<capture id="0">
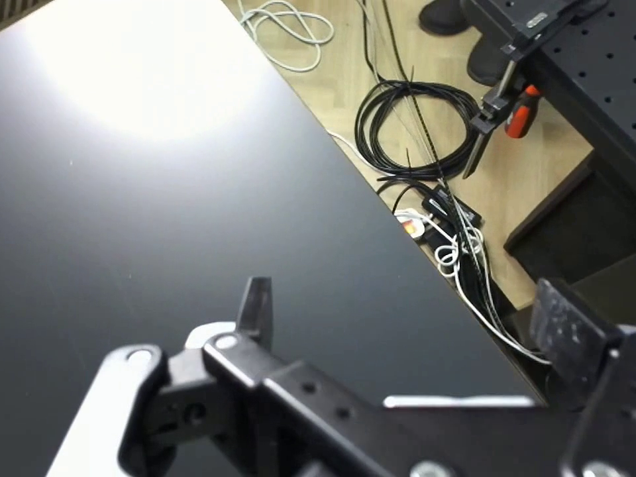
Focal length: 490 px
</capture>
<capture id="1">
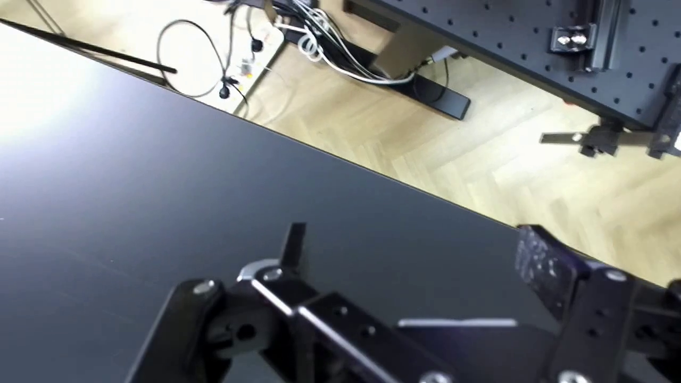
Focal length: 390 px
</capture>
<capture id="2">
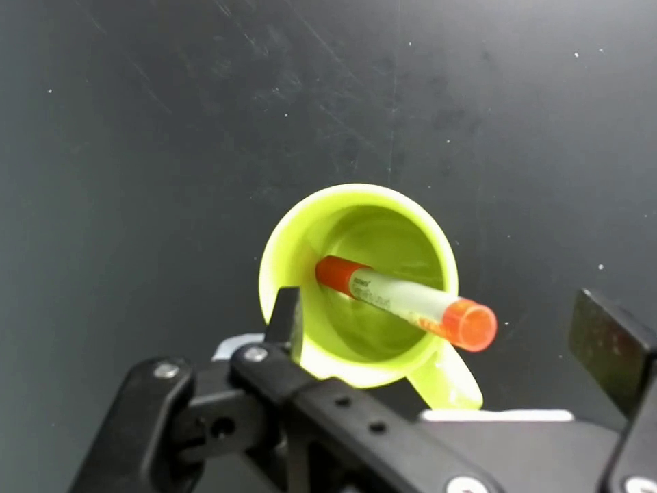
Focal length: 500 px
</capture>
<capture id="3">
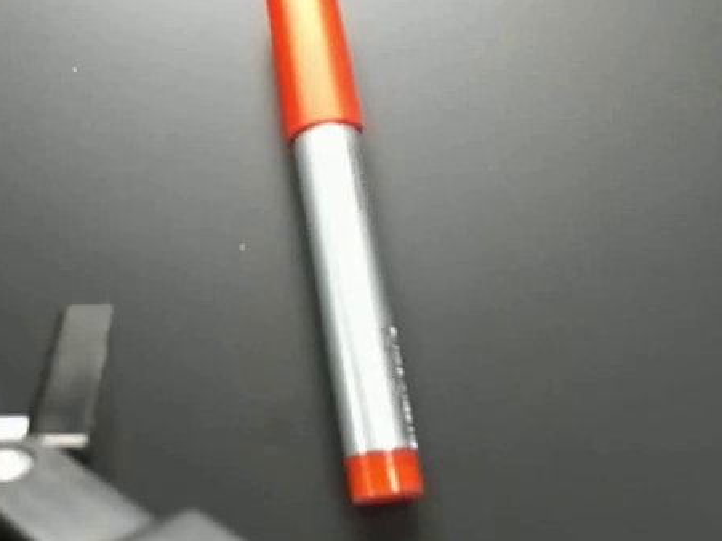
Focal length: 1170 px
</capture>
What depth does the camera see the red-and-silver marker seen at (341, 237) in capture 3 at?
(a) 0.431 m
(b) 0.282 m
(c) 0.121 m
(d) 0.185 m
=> b
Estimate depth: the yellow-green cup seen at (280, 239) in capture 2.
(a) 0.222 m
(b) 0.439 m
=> a
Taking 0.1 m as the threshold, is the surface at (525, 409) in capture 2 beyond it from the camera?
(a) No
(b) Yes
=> b
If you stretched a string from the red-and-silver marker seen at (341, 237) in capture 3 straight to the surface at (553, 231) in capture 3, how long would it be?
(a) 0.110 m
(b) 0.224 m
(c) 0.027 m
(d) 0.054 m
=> d
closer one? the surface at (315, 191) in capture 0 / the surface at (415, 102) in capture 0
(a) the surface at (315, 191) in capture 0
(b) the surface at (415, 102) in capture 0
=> a
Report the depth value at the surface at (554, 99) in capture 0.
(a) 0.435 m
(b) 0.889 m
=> a
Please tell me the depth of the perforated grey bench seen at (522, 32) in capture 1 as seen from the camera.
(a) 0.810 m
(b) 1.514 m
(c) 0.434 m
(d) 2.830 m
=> c
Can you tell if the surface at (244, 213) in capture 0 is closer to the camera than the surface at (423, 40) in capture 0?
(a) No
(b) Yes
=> b
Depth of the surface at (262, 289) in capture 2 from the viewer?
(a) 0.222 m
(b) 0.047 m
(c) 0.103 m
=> a
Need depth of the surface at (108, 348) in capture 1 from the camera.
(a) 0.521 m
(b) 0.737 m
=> a
